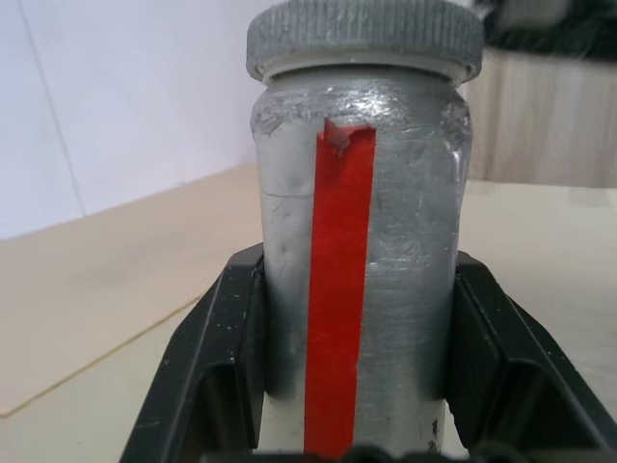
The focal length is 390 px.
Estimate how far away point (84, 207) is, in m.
0.635
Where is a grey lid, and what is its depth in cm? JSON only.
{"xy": [436, 36], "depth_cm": 5.9}
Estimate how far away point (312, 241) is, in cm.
6.5
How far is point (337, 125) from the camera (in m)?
0.061
